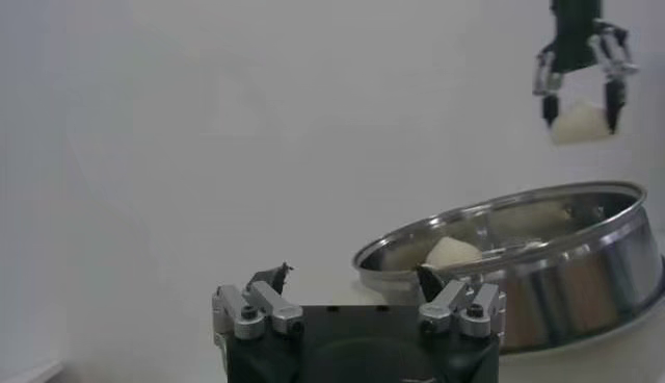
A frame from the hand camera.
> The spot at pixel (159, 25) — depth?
0.646m
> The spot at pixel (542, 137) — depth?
0.708m
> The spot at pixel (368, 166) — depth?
0.689m
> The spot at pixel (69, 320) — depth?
0.657m
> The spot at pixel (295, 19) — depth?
0.668m
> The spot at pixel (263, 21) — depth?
0.663m
